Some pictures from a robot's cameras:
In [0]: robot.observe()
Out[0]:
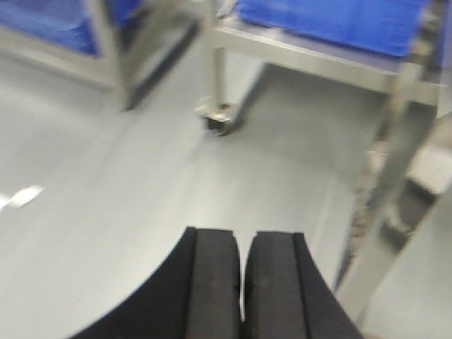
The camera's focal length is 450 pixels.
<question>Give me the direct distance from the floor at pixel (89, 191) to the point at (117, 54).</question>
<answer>0.387 meters</answer>
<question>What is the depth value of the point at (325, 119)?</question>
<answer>1.338 meters</answer>
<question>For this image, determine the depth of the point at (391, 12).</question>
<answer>0.942 meters</answer>
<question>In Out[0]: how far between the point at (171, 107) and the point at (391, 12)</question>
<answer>0.668 meters</answer>
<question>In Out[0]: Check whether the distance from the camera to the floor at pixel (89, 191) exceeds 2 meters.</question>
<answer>Nope</answer>
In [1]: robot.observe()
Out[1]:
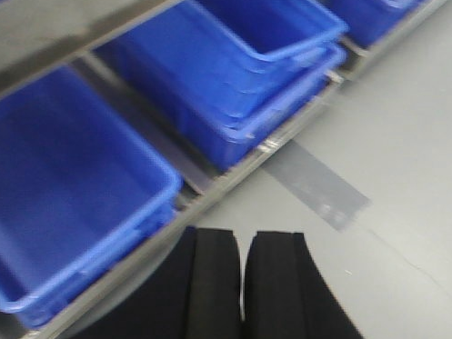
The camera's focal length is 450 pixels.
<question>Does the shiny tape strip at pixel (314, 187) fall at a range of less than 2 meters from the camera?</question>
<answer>Yep</answer>
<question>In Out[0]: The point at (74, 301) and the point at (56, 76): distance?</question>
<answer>0.737 meters</answer>
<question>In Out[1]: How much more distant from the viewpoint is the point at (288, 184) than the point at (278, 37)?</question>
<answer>0.223 meters</answer>
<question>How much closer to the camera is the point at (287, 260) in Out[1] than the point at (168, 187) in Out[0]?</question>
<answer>1.028 meters</answer>
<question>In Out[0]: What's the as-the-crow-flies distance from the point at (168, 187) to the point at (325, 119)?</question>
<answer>0.520 meters</answer>
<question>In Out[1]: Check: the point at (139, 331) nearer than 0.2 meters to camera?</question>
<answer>Yep</answer>
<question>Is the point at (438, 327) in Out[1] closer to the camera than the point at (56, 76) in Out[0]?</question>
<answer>Yep</answer>
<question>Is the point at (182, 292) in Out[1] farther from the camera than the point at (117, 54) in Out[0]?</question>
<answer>Nope</answer>
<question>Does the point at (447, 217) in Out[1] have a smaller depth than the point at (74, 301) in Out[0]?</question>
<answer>Nope</answer>
